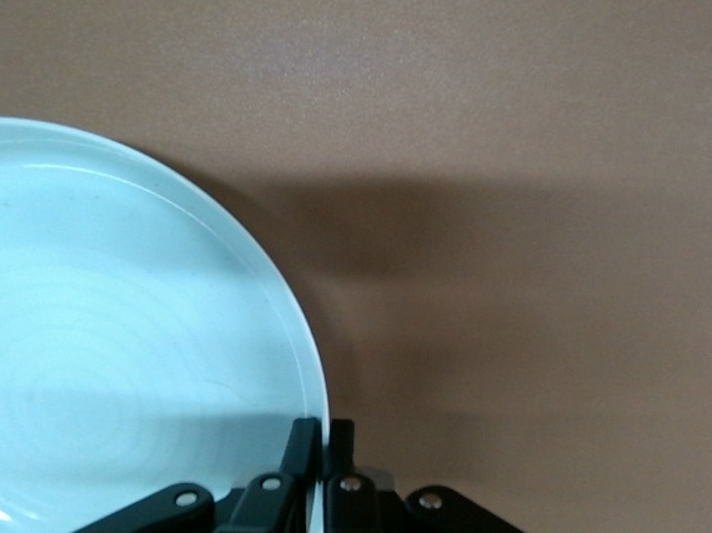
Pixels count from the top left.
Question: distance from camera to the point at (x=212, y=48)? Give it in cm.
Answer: approx. 13.8 cm

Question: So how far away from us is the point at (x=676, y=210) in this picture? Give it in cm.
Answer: approx. 14.7 cm

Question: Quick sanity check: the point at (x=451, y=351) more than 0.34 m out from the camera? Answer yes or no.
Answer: no

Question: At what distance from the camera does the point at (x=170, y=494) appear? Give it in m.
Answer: approx. 0.110 m

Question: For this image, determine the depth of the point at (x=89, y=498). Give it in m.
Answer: approx. 0.166 m

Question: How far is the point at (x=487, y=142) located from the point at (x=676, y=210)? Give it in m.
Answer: approx. 0.063 m

